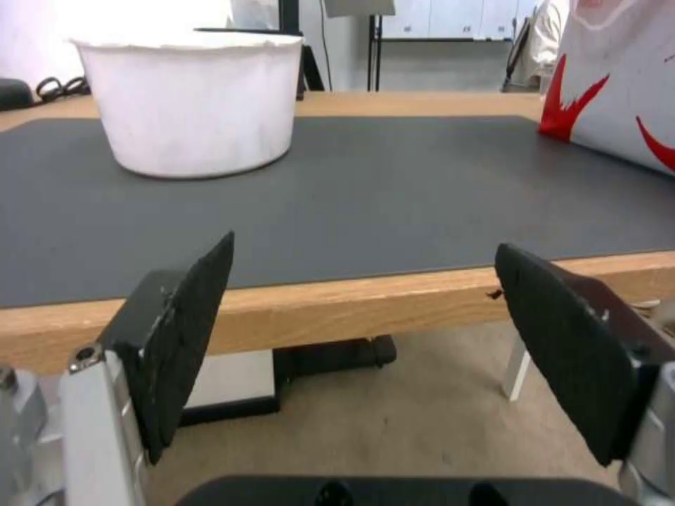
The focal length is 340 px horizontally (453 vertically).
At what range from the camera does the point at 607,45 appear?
0.396m

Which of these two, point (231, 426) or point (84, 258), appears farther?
point (231, 426)

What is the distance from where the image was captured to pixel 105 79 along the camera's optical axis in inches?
11.44

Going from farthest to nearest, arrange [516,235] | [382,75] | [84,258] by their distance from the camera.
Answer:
[382,75], [516,235], [84,258]

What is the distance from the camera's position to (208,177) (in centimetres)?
34.1

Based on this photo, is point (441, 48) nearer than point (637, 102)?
No

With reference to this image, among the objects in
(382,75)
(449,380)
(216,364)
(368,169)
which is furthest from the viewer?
(382,75)

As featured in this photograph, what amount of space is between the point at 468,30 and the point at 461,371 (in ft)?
7.457

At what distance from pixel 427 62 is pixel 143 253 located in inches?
120.51

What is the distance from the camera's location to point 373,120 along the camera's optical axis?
54.7 cm

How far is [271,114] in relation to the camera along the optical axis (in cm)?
35.0

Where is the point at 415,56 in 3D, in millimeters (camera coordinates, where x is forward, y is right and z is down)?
(2854, 658, -1244)

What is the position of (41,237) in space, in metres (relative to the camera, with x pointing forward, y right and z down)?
(0.244, -0.214, -0.009)

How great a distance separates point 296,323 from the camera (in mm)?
216

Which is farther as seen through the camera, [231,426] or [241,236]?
[231,426]

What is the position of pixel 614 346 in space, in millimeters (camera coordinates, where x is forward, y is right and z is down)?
(80, 65, 16)

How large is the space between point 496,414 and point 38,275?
125.5cm

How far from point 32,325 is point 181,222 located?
10.6 cm

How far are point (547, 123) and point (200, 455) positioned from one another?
106.1 cm

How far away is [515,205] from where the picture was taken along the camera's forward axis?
0.319m

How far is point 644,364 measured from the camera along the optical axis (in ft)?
0.243

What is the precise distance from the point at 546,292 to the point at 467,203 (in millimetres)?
227

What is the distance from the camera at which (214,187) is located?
0.324 meters
